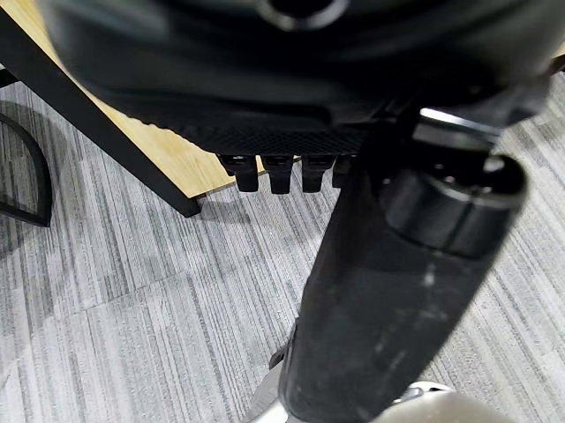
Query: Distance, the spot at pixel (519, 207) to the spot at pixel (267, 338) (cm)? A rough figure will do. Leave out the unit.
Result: 61
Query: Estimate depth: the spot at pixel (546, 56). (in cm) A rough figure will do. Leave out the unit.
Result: 4
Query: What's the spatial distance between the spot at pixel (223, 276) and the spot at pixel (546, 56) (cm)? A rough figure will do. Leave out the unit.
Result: 65
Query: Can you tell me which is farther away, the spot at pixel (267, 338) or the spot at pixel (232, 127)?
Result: spot at pixel (267, 338)
